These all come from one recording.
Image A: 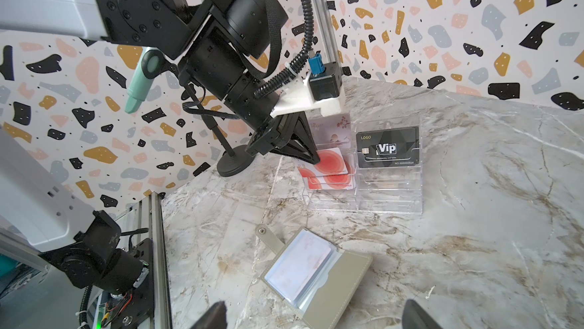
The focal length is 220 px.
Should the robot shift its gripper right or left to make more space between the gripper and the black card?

Left.

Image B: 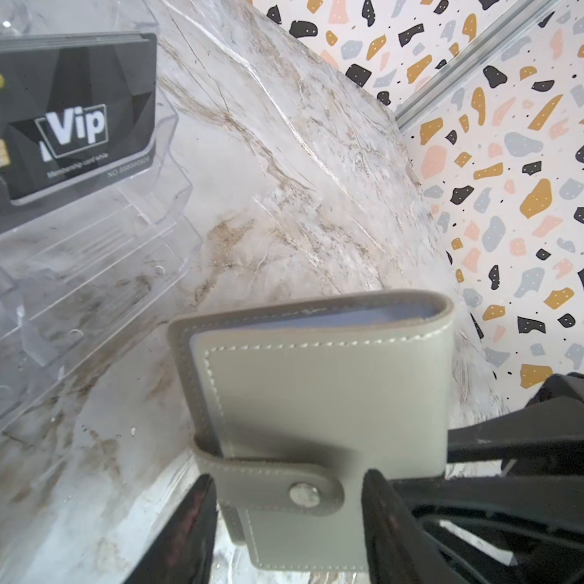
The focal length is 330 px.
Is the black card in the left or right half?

Left.

